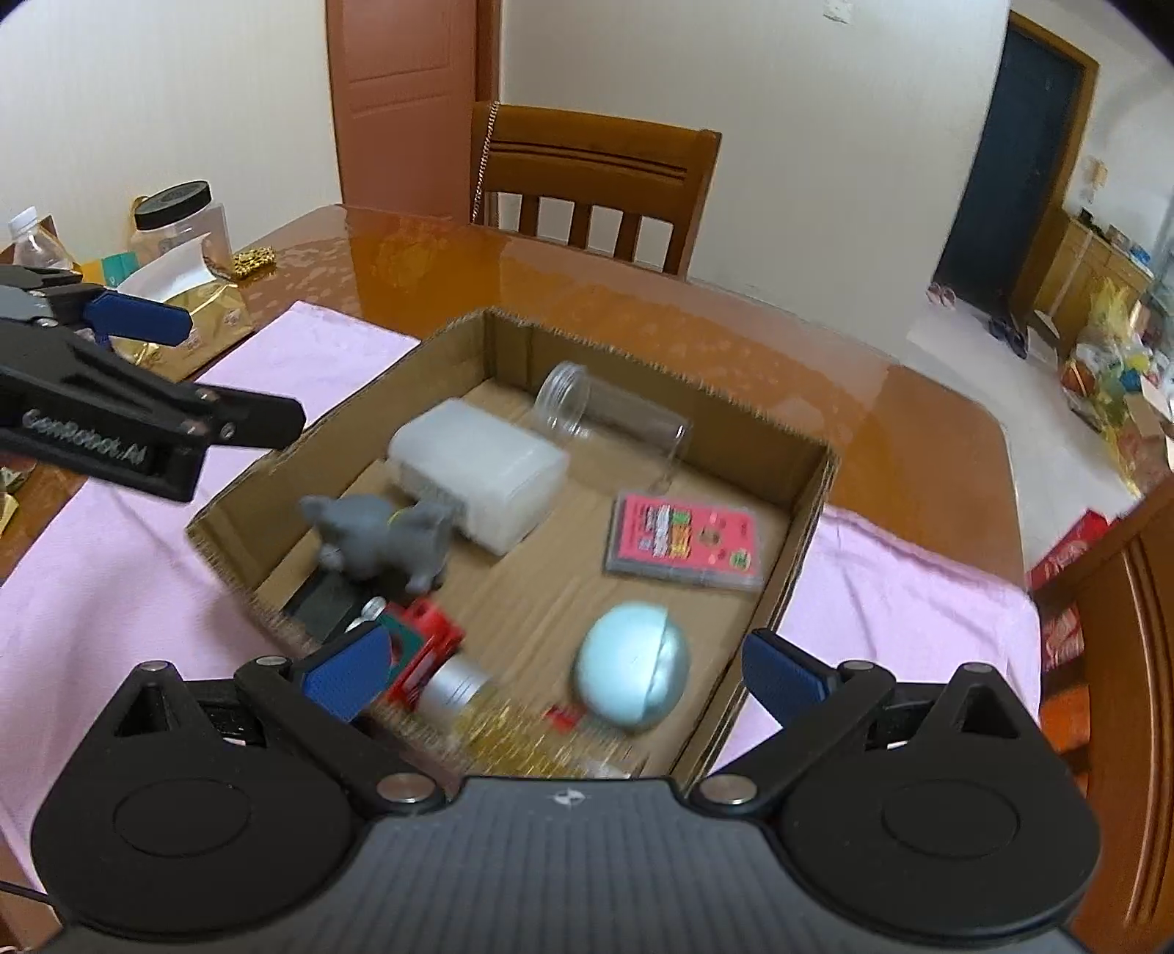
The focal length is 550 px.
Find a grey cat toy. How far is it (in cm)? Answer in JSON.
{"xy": [381, 540], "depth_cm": 25.1}
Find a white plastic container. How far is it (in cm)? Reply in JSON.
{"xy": [480, 470], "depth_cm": 27.7}
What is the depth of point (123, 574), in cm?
28.0
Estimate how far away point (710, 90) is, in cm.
143.5
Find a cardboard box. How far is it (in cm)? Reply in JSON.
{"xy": [811, 506], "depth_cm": 26.4}
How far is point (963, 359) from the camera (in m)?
2.041
